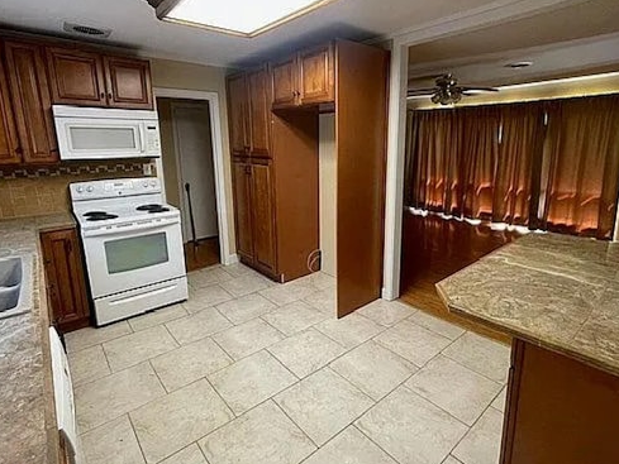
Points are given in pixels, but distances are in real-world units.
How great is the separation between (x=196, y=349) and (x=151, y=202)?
1.59 metres

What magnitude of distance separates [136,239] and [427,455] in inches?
101

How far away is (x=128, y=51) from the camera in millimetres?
3084

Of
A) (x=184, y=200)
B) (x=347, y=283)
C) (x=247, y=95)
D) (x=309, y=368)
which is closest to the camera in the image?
(x=309, y=368)

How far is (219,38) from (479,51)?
252 cm

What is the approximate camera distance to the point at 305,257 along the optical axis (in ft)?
12.2

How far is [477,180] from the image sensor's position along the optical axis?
5.78 m

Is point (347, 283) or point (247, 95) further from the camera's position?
point (247, 95)

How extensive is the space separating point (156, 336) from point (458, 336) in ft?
7.82

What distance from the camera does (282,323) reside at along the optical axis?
9.34 ft

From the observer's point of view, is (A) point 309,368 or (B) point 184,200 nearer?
(A) point 309,368

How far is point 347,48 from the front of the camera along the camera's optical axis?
237 cm

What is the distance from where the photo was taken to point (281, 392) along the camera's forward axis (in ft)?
6.89

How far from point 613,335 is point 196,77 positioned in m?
3.91

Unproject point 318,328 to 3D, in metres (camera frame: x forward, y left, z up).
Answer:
(2.75, -0.08, -0.79)

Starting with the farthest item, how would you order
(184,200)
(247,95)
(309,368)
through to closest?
1. (184,200)
2. (247,95)
3. (309,368)

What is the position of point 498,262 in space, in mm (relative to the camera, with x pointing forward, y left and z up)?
(1577, -940, -148)

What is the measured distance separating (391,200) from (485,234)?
332cm

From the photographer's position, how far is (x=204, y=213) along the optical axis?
16.4 ft

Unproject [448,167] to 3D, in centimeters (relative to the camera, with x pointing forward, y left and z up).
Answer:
(623, -277, 128)

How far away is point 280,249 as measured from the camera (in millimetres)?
3492

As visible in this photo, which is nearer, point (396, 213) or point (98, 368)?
point (98, 368)

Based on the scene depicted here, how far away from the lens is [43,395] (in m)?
0.86
